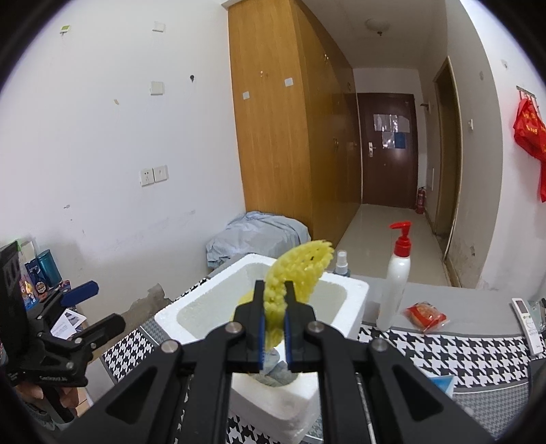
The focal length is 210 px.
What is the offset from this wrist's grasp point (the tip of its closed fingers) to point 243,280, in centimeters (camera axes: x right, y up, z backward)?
(-4.3, -3.0, -15.5)

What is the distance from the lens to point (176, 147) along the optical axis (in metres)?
1.09

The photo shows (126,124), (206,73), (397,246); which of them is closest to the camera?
(397,246)

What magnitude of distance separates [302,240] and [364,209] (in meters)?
2.36

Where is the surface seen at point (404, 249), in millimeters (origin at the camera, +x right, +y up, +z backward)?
(202, -25, -276)

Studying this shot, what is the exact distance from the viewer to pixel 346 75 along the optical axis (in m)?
2.28

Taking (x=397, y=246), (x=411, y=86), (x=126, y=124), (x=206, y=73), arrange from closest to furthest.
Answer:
(x=397, y=246)
(x=126, y=124)
(x=206, y=73)
(x=411, y=86)

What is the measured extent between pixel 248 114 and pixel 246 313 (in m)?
1.61

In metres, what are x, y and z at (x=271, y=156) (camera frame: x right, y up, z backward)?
(-0.011, 0.551, -1.446)

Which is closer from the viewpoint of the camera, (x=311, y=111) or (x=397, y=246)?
(x=397, y=246)

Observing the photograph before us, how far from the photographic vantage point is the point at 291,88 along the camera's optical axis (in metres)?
1.16

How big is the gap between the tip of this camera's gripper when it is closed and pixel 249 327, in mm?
54

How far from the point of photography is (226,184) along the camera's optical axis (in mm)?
1515

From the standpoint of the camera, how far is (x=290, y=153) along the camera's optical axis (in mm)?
1368

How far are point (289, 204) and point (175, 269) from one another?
92.1 cm

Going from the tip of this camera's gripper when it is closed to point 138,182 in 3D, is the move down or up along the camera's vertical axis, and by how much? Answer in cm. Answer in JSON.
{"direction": "up", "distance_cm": 30.6}

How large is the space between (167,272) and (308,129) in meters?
1.28

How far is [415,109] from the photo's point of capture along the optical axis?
2.45 metres

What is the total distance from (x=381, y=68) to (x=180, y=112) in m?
3.54

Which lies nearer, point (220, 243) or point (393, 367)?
point (393, 367)

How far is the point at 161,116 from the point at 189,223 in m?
0.70

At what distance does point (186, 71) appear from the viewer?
3.236ft

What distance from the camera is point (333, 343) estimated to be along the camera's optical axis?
0.207ft

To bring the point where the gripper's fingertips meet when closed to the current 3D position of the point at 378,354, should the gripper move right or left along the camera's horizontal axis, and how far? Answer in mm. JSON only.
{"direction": "right", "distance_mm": 34}

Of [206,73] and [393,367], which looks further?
[206,73]

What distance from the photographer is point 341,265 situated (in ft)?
1.19

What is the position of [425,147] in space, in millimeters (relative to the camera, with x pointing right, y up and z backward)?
(2576, 1433, -2626)
